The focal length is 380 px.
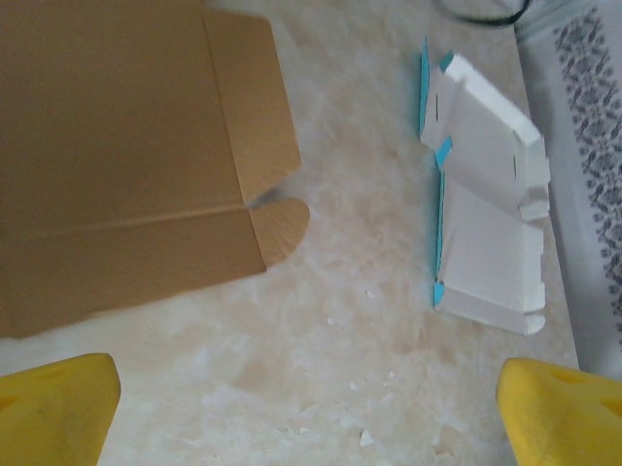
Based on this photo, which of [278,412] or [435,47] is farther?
[435,47]

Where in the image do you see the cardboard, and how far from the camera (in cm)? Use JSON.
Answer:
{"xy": [117, 147], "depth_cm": 23.1}

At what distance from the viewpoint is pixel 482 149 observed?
20.38 inches

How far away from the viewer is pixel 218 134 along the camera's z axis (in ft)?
0.903

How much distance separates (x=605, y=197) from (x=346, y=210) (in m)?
0.540

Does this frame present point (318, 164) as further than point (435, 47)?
No

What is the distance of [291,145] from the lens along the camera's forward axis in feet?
0.941

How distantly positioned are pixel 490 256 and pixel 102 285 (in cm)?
43.3

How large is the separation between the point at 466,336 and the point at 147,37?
1.326 ft

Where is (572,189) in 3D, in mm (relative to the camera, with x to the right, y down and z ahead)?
(469, -81, 660)

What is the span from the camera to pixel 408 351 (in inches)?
13.88

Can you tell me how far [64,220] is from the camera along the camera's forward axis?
20.7 cm

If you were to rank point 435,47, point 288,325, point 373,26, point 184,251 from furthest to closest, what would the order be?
point 435,47
point 373,26
point 288,325
point 184,251

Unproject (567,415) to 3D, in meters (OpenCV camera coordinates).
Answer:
(0.049, 0.034, 0.071)

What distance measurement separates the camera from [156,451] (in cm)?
21.2

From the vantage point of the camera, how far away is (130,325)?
0.217m

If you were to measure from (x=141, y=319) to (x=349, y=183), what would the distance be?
20.9 cm

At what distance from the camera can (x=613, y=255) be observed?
607 mm
